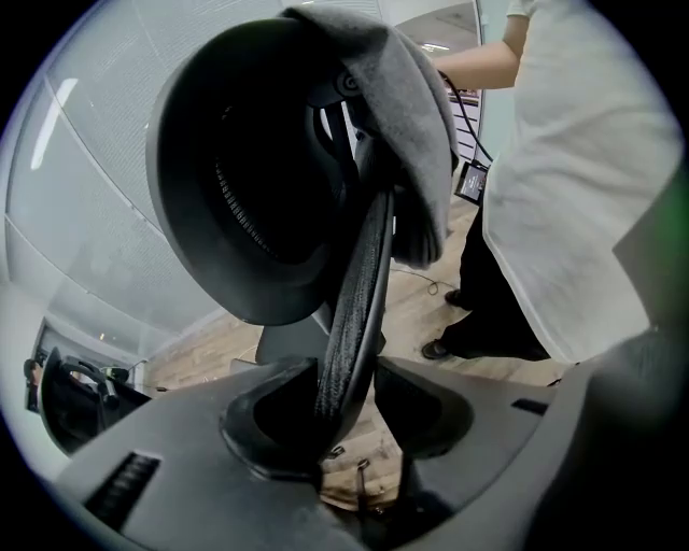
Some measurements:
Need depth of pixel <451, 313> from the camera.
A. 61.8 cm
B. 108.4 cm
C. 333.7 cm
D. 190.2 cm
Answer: B.
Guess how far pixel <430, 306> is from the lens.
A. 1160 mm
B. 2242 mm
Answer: A.
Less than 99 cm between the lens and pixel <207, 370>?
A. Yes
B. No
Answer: B.
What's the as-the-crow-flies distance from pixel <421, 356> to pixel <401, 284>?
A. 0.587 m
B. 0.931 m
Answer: A.
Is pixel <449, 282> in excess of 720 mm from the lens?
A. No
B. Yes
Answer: B.
